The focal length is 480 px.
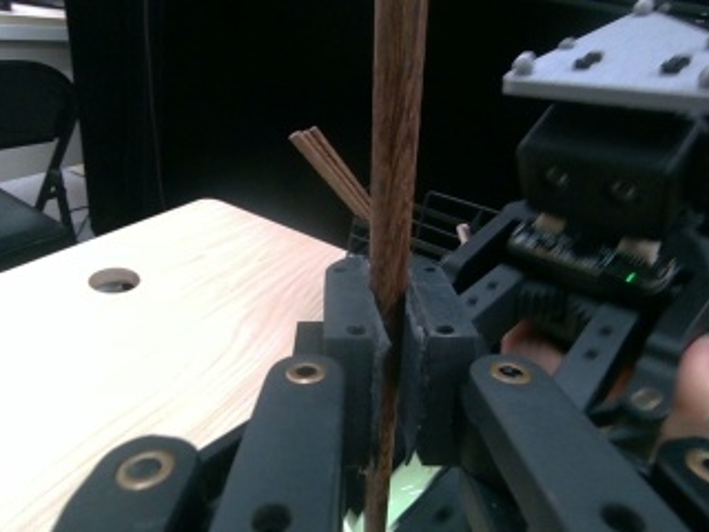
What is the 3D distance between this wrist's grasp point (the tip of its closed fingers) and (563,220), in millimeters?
87

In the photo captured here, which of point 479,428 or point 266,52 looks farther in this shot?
point 266,52

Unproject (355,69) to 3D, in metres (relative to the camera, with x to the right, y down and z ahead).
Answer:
(0.002, -0.491, 1.200)

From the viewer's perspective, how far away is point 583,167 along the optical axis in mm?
148

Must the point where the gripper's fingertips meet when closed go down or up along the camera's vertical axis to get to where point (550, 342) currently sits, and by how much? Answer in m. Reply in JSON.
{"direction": "down", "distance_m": 0.021}

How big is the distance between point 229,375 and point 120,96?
4.263ft

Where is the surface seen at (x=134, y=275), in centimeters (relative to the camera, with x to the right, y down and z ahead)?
(-23.7, 1.1, 50.6)

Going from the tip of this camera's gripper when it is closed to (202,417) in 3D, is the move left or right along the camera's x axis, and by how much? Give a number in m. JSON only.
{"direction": "left", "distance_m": 0.122}

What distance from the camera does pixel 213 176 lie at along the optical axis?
1.526 m

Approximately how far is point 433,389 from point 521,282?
0.350 ft

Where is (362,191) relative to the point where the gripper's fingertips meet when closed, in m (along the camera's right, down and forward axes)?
(0.001, -0.072, 0.308)

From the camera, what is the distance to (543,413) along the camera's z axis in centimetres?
6.3

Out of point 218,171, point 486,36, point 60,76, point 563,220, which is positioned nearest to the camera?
point 563,220

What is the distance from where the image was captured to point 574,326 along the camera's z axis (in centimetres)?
16.5

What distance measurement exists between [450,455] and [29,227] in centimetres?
112.6

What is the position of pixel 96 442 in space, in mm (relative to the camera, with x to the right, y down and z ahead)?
(-181, 123, 327)

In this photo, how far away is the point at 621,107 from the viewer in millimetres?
148

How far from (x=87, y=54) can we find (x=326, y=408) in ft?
5.009

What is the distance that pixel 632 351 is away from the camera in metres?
0.140

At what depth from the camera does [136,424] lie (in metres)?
0.347

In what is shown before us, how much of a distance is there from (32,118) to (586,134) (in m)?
1.033

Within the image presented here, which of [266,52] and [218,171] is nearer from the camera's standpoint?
[266,52]

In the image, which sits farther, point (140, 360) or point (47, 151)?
point (47, 151)

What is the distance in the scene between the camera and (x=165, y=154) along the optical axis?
156.5 cm

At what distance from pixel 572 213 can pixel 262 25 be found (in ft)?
4.271

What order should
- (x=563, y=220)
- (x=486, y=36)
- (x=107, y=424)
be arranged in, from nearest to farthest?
(x=563, y=220) → (x=107, y=424) → (x=486, y=36)

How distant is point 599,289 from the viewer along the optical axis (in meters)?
0.151
